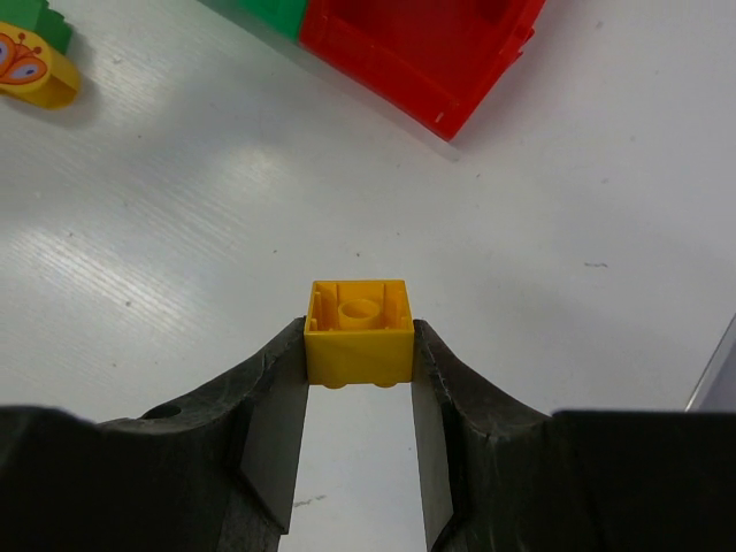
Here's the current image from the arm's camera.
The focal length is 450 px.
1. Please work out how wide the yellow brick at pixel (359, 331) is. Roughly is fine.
32 millimeters
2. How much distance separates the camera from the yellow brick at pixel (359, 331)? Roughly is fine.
134 millimeters
